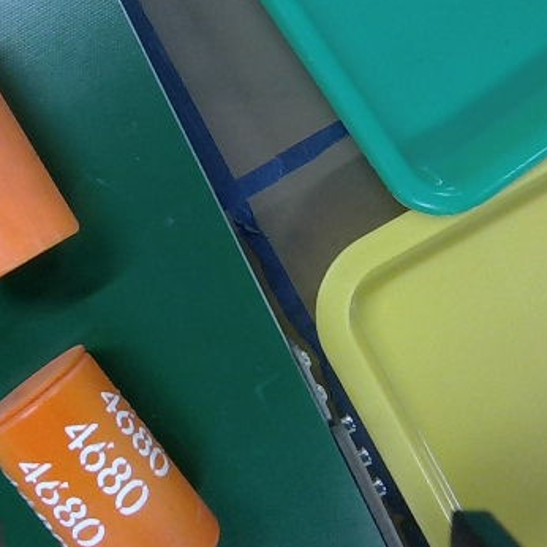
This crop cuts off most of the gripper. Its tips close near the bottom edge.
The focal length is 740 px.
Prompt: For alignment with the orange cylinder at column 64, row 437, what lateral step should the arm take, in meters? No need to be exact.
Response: Roughly 0.04 m to the left.

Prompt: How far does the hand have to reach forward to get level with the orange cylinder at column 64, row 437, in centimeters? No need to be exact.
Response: Around 7 cm forward.

